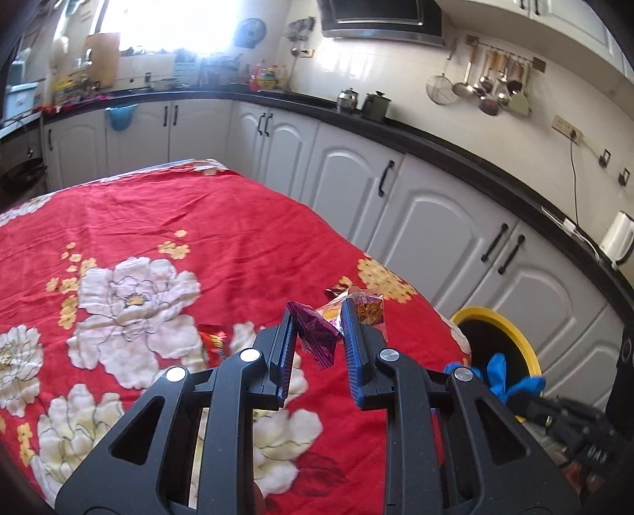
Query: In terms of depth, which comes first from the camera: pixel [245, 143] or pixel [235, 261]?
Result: pixel [235, 261]
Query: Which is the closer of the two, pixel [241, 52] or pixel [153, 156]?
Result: pixel [153, 156]
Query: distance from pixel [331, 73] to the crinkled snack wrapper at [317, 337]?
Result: 1.80 metres
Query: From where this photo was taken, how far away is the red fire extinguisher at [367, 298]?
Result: no red fire extinguisher visible
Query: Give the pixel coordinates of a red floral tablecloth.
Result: [197, 221]
